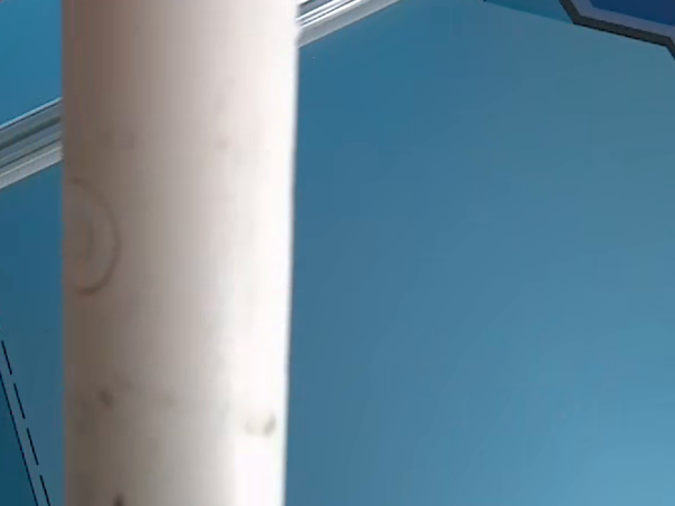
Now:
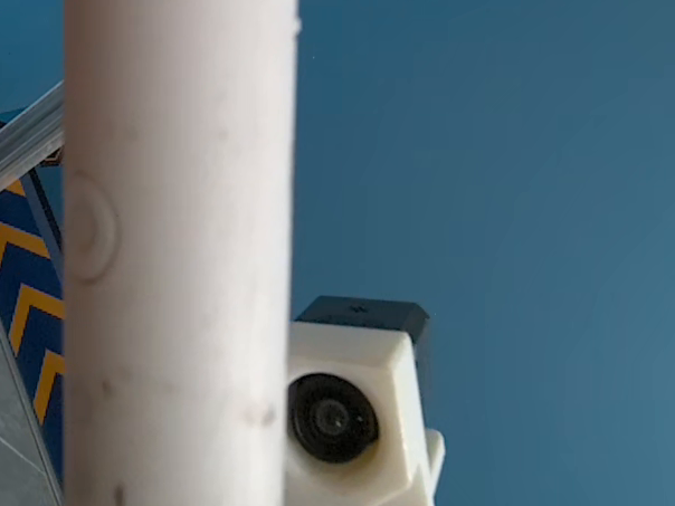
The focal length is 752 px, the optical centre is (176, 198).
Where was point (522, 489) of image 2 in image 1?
out of view
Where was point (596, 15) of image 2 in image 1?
[487, 189]
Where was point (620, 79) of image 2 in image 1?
[504, 252]
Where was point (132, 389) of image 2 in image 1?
moved
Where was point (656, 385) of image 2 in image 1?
out of view
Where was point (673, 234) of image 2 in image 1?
[540, 404]
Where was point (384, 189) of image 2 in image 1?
hidden
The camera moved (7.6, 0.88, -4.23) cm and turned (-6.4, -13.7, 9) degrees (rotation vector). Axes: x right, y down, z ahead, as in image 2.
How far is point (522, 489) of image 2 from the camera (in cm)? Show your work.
Same point in image 1: out of view, so can't triangulate
Depth by eye ≈ 63.5 cm
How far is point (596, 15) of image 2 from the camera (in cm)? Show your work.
Same point in image 1: (487, 189)
Lens distortion: small, but non-square pixels can throw off triangulation
Depth by eye ≈ 66.8 cm
